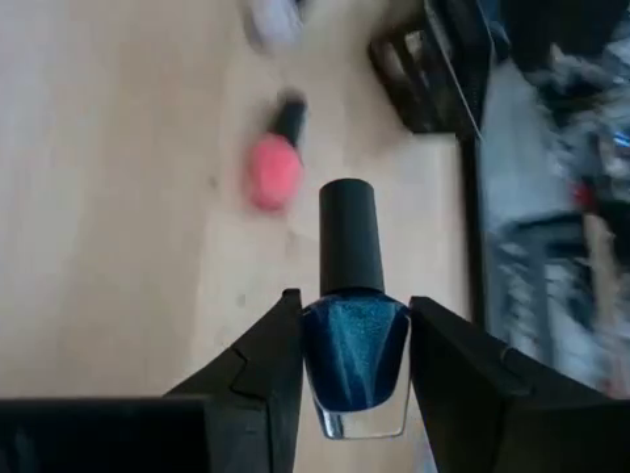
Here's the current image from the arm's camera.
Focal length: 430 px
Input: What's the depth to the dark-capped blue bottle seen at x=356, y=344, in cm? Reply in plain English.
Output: 8.8 cm, roughly.
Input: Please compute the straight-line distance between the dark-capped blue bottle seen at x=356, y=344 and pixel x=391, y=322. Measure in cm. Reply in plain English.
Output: 1.0 cm or so.
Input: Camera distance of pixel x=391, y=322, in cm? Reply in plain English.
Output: It's 9.2 cm away.
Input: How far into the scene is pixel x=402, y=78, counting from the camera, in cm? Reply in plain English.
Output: Depth: 30.3 cm.
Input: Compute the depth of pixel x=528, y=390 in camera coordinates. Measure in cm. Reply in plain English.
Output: It's about 6.0 cm away.
